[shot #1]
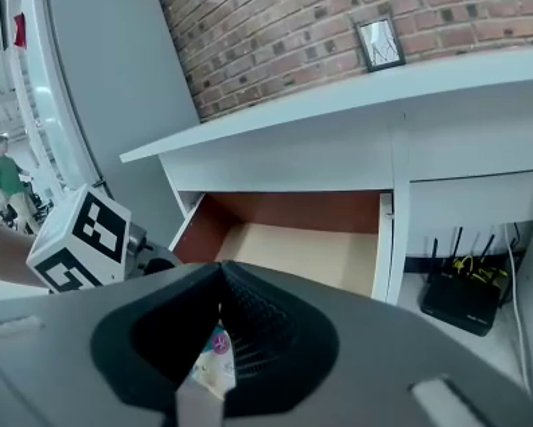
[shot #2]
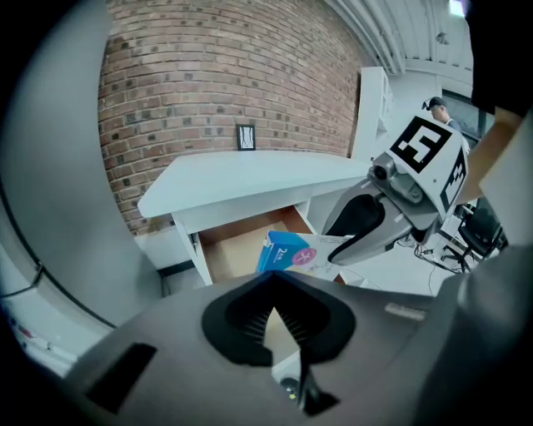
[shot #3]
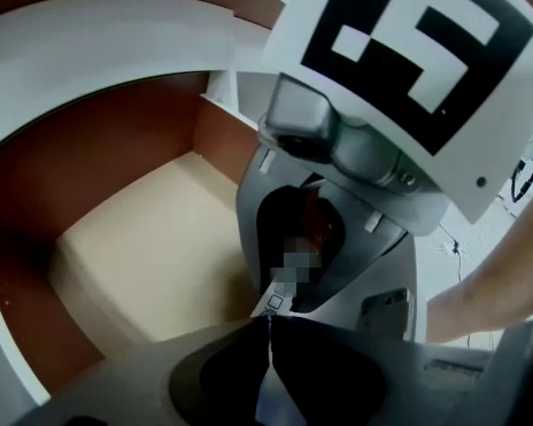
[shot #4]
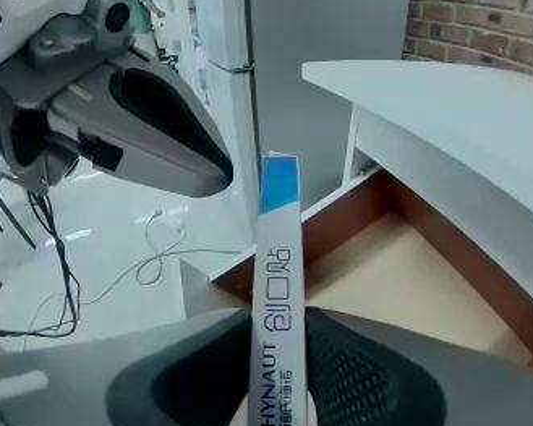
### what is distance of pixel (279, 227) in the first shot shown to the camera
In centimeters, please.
37.0 cm

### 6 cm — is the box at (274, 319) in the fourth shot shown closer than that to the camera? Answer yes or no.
no

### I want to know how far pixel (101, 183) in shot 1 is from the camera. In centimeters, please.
47.8 cm

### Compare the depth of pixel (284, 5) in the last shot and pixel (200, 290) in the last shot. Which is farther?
pixel (284, 5) in the last shot

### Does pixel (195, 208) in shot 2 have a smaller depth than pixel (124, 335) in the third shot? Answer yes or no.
no

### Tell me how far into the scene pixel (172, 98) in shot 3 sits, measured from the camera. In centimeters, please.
18.4 cm

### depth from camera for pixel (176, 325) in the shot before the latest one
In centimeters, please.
14.7 cm

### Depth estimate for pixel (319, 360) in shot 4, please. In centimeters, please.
9.4 cm

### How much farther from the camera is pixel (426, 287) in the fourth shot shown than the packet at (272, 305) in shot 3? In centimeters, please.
14.5 cm

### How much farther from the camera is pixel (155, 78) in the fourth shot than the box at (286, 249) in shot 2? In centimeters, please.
2.1 cm

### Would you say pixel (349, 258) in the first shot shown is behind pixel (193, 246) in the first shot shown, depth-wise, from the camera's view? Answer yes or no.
no

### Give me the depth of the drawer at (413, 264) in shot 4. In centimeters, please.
29.6 cm

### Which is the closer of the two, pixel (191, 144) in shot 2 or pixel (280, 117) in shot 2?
pixel (191, 144) in shot 2

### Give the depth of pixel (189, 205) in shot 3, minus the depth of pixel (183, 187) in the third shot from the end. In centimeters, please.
7.1 cm

